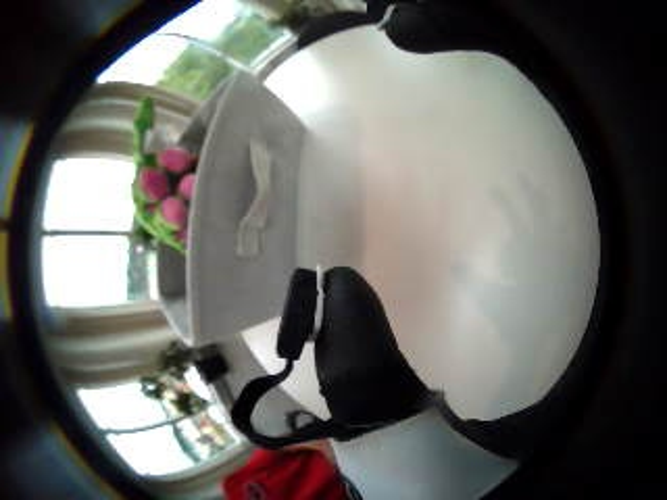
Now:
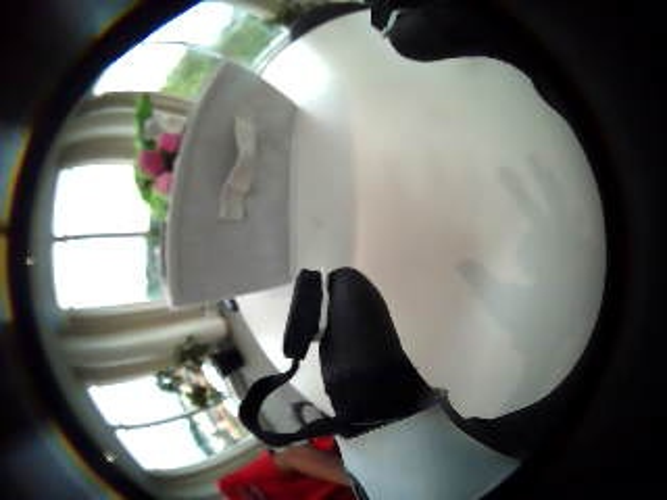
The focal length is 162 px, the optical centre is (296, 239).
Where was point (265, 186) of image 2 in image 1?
[277, 217]
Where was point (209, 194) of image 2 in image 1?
[227, 232]
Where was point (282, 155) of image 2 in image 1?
[292, 182]
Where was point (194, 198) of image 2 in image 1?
[213, 238]
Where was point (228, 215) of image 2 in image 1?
[245, 251]
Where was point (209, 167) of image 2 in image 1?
[226, 202]
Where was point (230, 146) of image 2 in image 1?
[246, 177]
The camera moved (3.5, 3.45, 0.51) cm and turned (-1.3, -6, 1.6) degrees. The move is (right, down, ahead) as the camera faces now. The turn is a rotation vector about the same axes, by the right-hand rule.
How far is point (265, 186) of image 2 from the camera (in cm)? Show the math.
Match in image 1: (277, 217)
Lens distortion: small
Corrected for the turn = (277, 217) rotated by (1.3, 6, -1.6) degrees = (293, 214)
Shift in x = 293 - 265 = 28 px
Pixels from centre = 293 - 296 = -3 px
Depth = (focal length × move right - pixels from centre × move ahead) / shift = (162 × 3.5 - (-3) × 0.51) / 28 = (567 - (-1.53)) / 28 = 568.53 / 28 = 20.3 cm
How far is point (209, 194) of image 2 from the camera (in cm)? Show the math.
Match in image 1: (227, 232)
Lens distortion: too large to triangulate
Estimated depth ≈ 13.9 cm
